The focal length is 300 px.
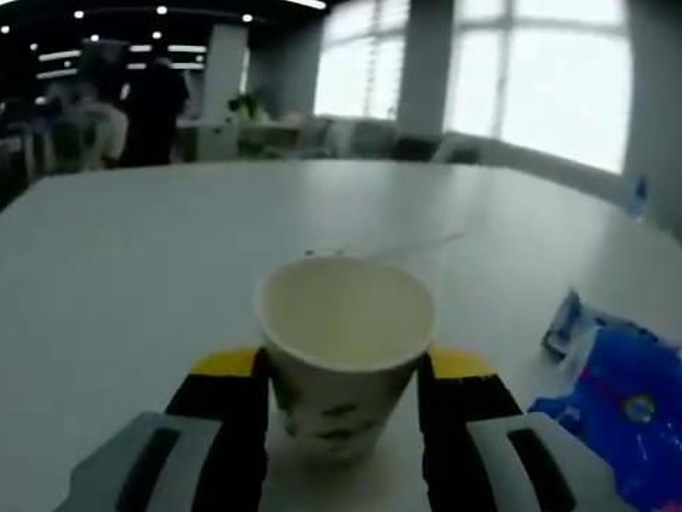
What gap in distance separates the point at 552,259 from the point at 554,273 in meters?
0.059

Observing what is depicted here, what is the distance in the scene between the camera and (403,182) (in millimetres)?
758

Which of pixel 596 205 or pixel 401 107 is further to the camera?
pixel 401 107

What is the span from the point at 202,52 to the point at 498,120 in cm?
516.2

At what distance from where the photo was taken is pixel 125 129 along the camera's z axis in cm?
166.0

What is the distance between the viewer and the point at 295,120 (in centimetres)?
272.9

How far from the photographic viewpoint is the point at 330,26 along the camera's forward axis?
3468 mm

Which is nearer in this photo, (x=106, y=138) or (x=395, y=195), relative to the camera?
(x=395, y=195)

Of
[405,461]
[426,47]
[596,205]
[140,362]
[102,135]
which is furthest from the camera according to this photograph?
[426,47]

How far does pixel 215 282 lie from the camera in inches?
9.72

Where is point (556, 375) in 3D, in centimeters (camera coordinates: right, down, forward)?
(16.0, 9.5, 17.2)

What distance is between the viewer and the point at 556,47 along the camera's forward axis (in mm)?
1488

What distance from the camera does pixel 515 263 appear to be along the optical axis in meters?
0.351

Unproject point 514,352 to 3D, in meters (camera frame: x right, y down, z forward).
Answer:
(0.132, 0.078, 0.199)

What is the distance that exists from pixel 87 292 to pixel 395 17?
373.8 cm

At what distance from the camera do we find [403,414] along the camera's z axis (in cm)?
15.1

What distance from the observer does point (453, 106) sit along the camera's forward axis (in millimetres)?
2446

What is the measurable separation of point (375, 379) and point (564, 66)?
2.646 m

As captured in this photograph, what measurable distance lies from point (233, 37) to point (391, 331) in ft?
18.881

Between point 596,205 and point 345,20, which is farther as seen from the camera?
point 345,20

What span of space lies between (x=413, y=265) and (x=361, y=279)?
211 millimetres

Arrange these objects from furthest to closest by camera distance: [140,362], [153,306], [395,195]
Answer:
[395,195] → [153,306] → [140,362]

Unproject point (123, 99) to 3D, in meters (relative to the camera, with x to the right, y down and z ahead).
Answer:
(-1.592, -1.078, 1.561)
